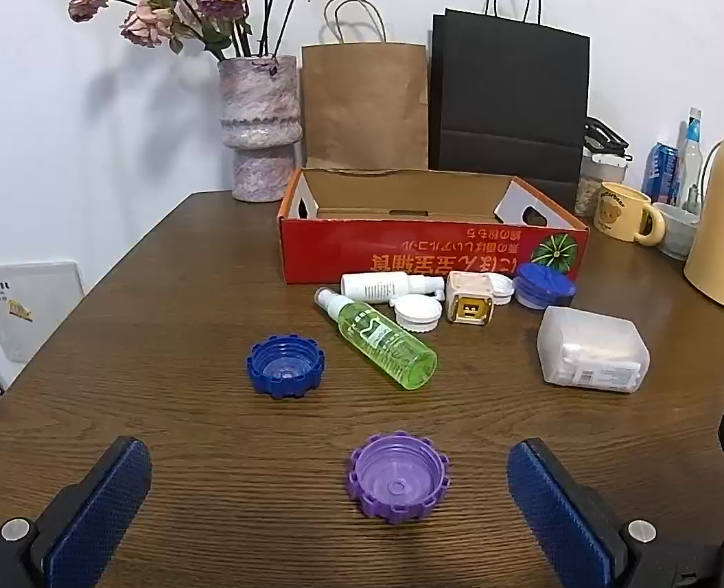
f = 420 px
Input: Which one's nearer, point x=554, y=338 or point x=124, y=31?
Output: point x=554, y=338
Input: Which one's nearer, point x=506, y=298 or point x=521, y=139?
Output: point x=506, y=298
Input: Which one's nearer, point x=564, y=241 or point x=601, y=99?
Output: point x=564, y=241
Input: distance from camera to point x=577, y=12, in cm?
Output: 58.9
